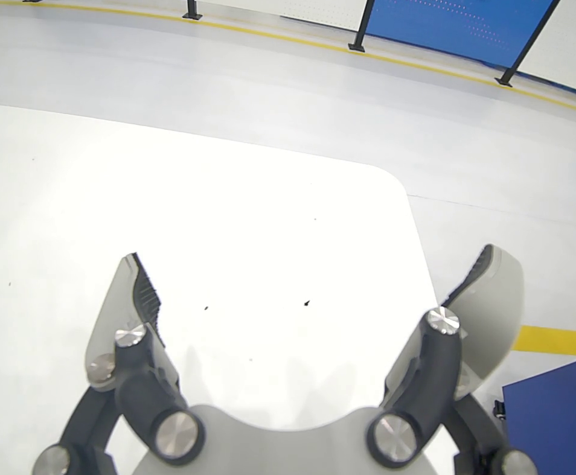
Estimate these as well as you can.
What is the distance between the camera and pixel <186, 75>? In metres, please.

1.730 metres

For this image, determine the depth of pixel <6, 148>. In metres, please.

0.352 metres

So how far away from us is pixel <116, 19> in this picture? In metres, please.

2.153 metres

